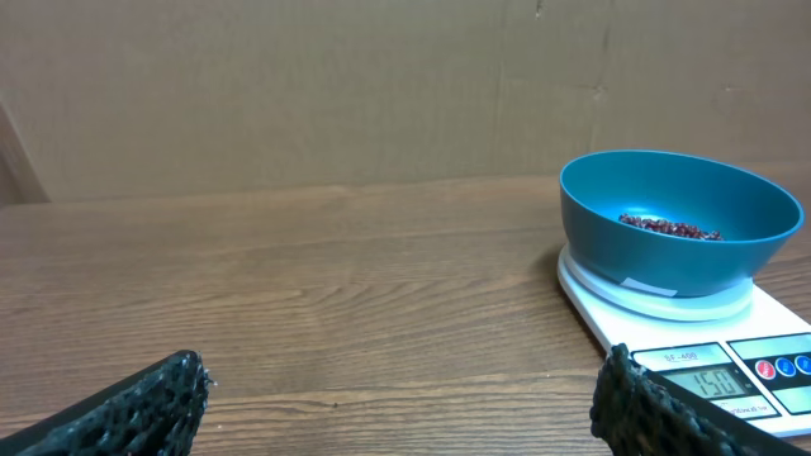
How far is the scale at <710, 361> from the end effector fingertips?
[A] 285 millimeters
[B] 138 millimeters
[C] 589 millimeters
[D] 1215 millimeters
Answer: A
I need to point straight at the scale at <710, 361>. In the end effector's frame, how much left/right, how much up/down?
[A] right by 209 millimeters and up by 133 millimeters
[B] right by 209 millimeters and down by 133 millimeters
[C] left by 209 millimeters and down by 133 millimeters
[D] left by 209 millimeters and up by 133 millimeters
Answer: B
